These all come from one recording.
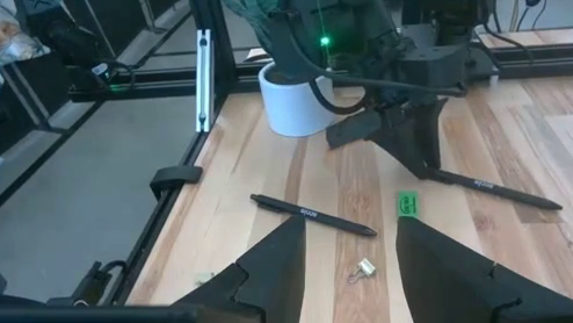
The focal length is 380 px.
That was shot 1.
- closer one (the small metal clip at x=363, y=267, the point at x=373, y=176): the small metal clip at x=363, y=267
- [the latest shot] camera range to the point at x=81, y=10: 275.6 centimeters
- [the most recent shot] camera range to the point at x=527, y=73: 54.4 centimeters
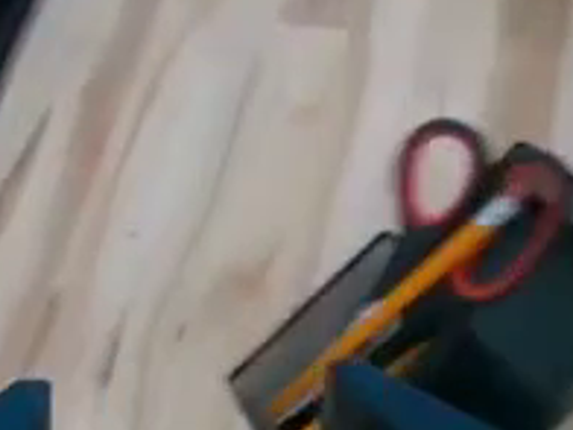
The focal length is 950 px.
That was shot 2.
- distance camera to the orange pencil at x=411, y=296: 41.1 centimeters
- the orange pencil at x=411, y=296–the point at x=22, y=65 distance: 36.3 centimeters
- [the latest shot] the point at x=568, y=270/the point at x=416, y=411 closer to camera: the point at x=416, y=411
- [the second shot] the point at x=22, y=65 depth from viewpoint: 64.8 centimeters
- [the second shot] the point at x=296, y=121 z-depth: 60.3 centimeters
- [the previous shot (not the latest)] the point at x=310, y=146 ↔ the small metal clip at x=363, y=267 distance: 19.7 centimeters
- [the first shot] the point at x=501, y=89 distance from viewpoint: 53.0 centimeters
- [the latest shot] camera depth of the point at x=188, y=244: 56.9 centimeters
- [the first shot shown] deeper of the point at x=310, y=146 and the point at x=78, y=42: the point at x=78, y=42
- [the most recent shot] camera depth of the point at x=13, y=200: 59.6 centimeters
